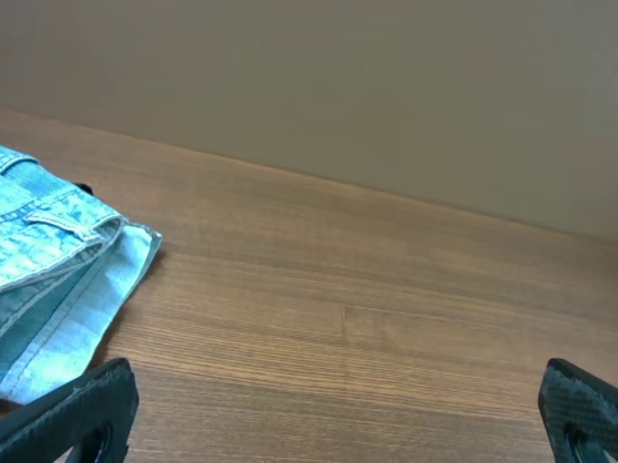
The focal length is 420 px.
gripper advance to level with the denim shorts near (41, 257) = 5.8 inches
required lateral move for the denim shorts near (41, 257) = Left
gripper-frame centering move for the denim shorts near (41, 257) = Left by 7.1 inches; down by 2.0 inches
